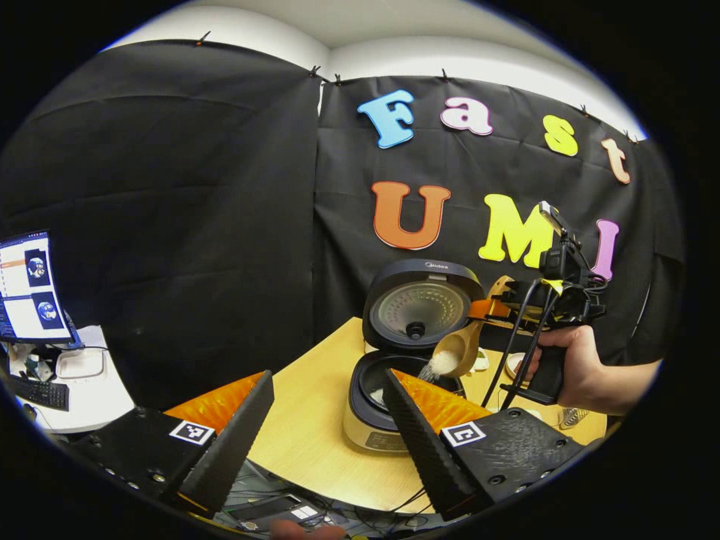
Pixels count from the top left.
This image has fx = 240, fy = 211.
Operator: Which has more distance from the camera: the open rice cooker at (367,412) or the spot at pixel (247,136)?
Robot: The spot at pixel (247,136).
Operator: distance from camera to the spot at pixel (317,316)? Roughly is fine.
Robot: 113 cm.
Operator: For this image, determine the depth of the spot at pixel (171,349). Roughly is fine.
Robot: 62 cm.
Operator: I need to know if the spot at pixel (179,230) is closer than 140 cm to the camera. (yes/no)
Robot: Yes.
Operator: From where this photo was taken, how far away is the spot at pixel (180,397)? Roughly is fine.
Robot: 64 cm.
